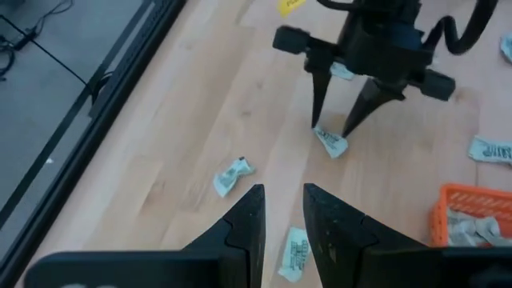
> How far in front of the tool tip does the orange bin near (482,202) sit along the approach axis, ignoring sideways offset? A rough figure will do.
Estimated 12 centimetres.
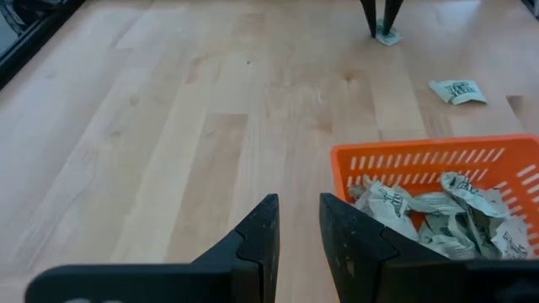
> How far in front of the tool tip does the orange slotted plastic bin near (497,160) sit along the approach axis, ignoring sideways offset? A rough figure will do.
Estimated 10 centimetres.
